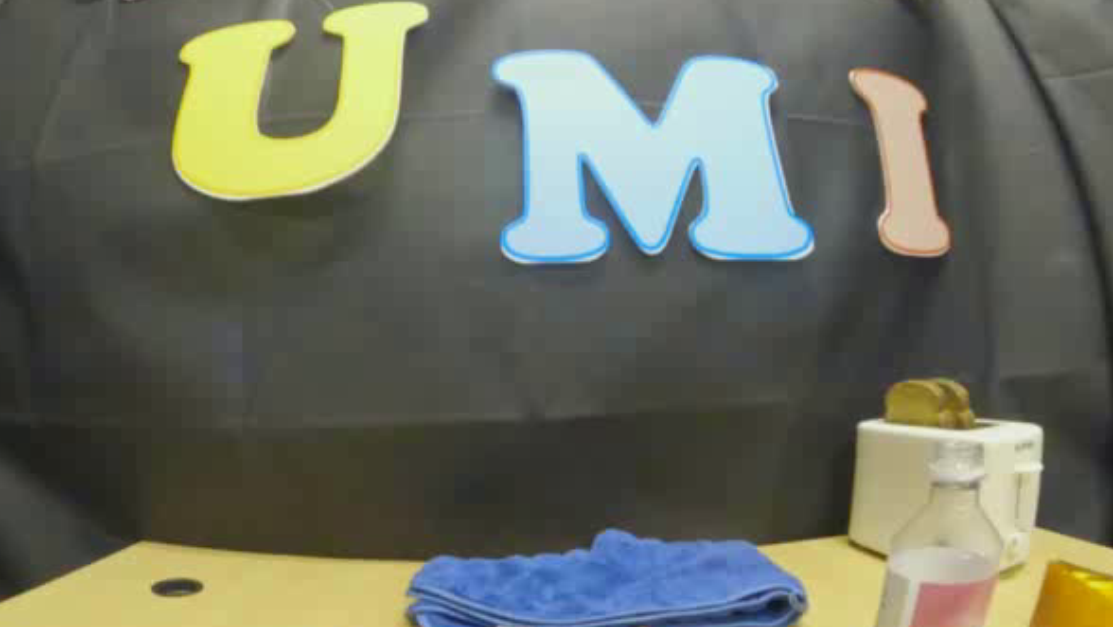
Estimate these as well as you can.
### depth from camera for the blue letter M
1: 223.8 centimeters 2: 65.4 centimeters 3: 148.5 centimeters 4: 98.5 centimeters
2

